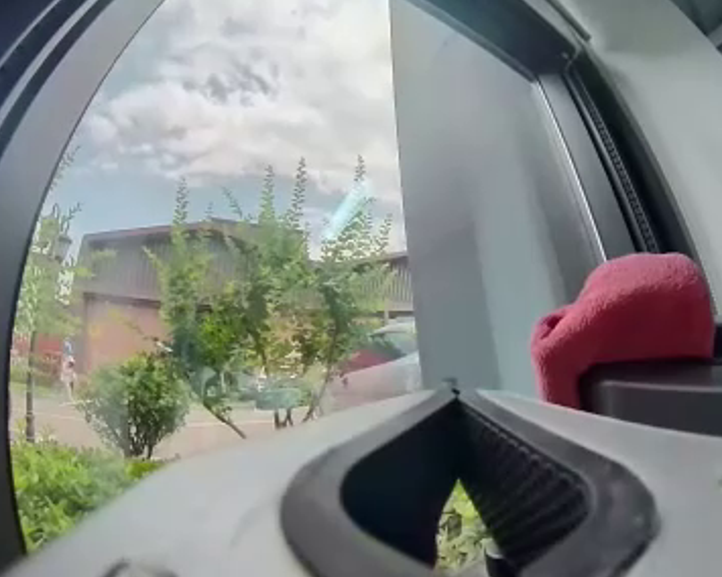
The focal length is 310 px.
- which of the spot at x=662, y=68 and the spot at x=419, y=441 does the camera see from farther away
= spot at x=662, y=68
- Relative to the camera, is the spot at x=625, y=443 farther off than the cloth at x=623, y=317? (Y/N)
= N
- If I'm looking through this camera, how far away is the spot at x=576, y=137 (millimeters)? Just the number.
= 452
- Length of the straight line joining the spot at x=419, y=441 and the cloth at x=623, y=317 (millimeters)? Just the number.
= 79
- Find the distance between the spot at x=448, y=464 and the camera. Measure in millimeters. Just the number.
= 102
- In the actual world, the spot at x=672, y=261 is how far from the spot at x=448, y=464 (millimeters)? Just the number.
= 114
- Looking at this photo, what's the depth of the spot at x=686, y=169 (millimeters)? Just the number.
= 307
